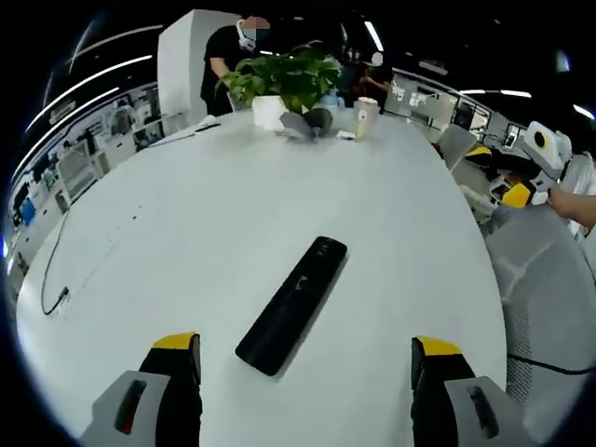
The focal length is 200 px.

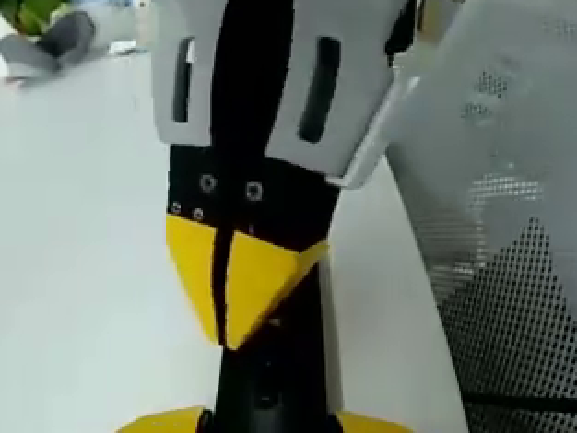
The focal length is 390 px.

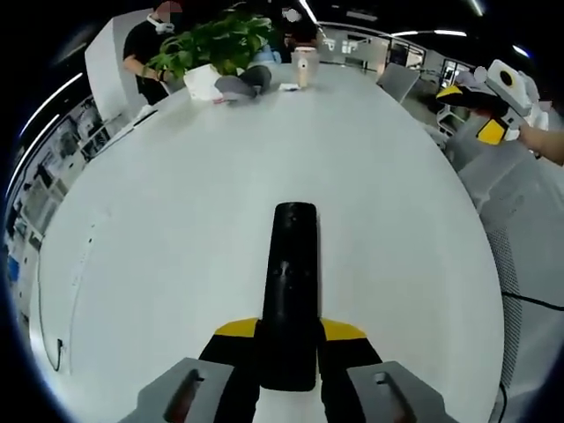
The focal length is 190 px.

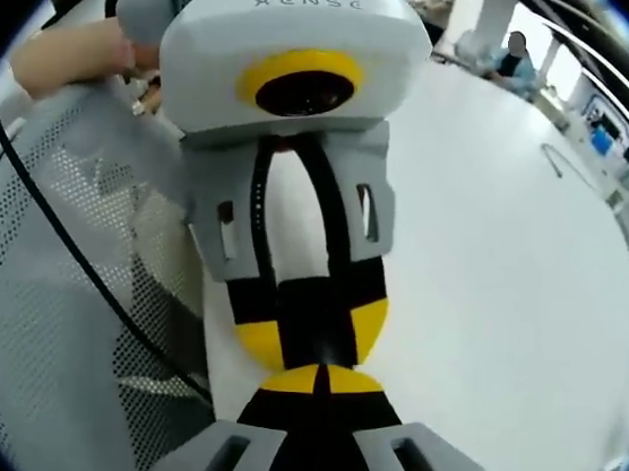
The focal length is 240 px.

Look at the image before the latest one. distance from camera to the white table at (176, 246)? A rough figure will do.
Roughly 159 millimetres
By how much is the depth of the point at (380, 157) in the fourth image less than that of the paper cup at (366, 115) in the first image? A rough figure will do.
386 millimetres
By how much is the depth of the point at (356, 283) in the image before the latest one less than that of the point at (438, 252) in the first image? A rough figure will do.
91 millimetres
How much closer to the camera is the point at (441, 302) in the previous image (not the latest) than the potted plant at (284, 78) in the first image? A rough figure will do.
274 millimetres
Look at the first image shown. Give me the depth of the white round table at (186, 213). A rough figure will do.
Roughly 257 millimetres
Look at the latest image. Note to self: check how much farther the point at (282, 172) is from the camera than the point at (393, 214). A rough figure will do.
Roughly 108 millimetres
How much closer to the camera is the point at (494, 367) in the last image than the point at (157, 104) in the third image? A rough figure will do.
477 millimetres
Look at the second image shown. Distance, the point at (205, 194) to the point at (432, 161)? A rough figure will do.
Roughly 185 millimetres
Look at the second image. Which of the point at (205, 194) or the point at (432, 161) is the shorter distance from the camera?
The point at (205, 194)
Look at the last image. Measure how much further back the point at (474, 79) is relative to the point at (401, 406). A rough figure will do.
Roughly 395 millimetres
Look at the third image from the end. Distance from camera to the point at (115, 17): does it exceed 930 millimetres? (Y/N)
N
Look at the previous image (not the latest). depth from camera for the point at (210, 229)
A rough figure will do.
Roughly 170 millimetres
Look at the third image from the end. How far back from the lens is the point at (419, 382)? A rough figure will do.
Roughly 138 millimetres
